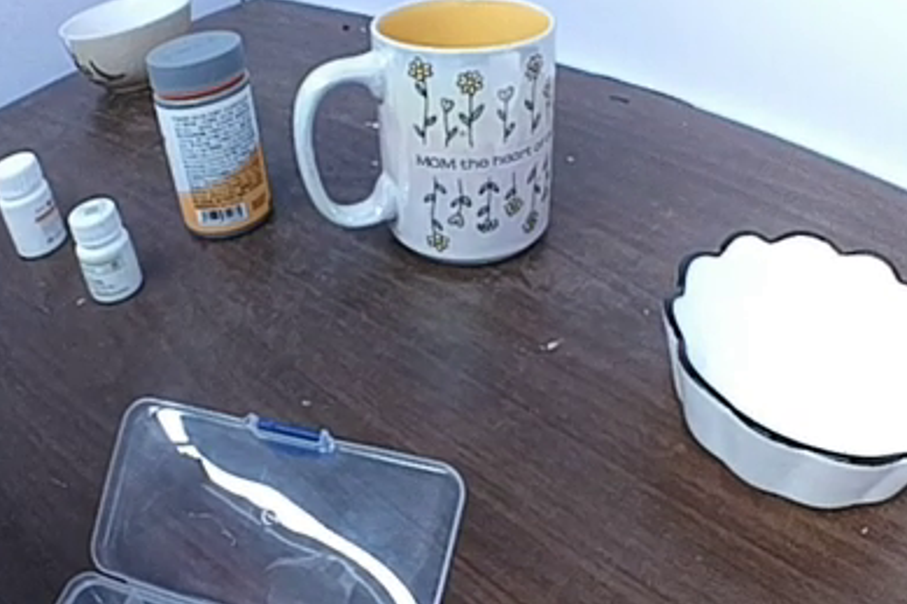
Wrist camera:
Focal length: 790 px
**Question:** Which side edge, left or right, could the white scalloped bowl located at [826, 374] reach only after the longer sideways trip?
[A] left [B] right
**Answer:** [A]

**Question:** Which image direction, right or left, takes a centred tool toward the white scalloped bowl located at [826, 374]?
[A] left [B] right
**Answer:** [B]

